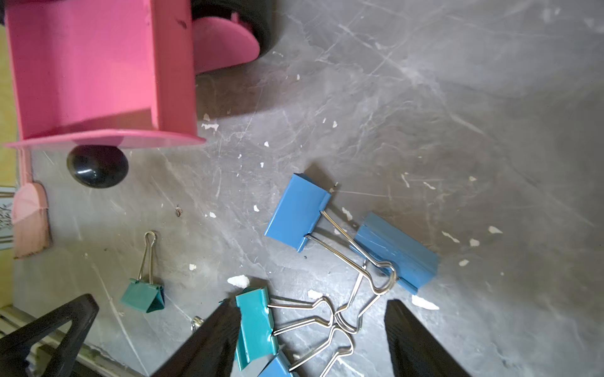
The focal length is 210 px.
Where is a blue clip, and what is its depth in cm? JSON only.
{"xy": [305, 199], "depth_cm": 16.1}
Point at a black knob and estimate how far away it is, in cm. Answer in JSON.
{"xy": [97, 164], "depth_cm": 14.0}
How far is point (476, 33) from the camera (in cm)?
13.4
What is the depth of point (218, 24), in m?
0.146
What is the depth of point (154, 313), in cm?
25.3
